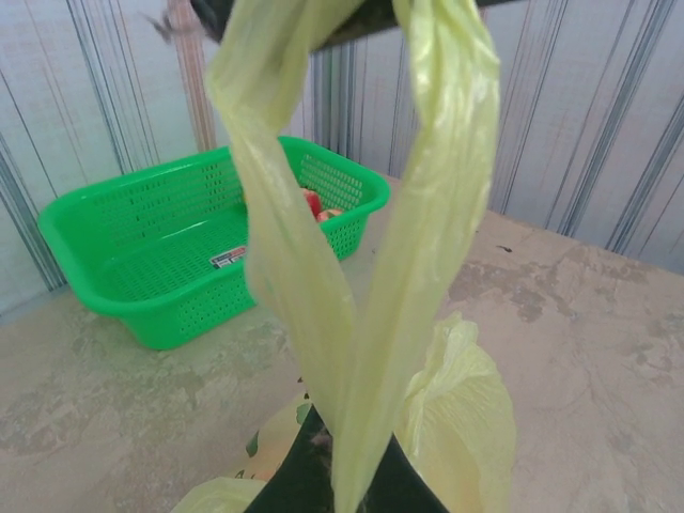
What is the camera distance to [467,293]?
0.521 meters

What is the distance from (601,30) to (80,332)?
2.432 feet

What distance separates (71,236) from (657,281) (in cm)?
74.0

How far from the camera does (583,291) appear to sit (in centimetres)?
52.8

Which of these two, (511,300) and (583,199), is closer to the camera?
(511,300)

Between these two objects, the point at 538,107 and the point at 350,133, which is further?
the point at 350,133

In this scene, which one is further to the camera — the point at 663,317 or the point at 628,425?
the point at 663,317

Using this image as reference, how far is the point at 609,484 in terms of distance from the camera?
33.7 cm

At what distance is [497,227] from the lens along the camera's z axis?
646mm

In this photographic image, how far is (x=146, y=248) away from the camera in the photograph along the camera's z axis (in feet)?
1.879

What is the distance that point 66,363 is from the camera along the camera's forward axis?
16.61 inches

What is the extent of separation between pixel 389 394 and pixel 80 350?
0.466 metres

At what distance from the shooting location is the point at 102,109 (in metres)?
0.508

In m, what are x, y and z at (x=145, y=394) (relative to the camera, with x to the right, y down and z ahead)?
(-0.183, 0.135, 0.395)

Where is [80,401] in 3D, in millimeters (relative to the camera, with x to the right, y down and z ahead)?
(-241, 138, 387)

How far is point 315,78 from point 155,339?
22.99 inches

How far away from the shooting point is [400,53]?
717mm
